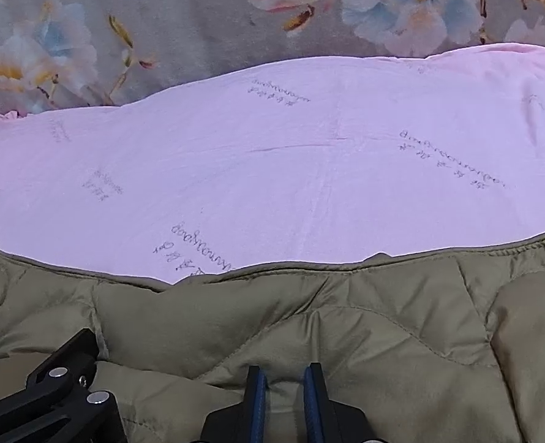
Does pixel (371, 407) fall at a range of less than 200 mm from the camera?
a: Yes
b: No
a
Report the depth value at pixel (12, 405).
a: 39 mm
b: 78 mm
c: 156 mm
b
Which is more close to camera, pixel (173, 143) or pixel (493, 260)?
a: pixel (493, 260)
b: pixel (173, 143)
a
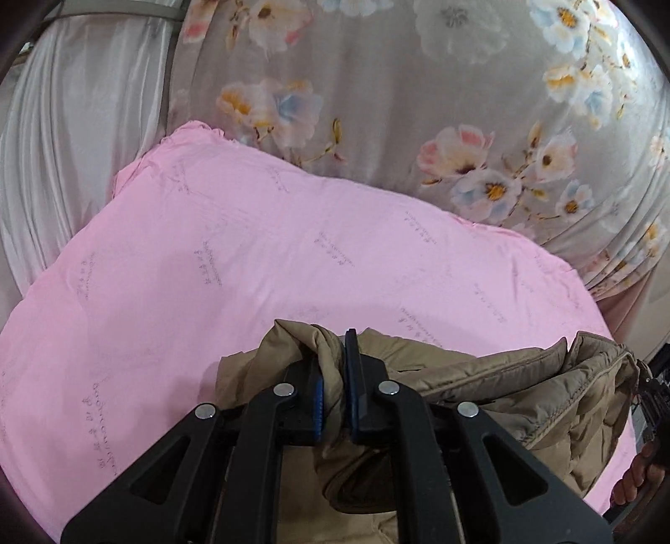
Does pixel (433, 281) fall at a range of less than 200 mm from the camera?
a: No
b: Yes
a
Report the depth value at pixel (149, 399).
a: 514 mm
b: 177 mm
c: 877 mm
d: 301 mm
b
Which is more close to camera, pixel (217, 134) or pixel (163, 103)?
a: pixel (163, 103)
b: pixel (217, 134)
a
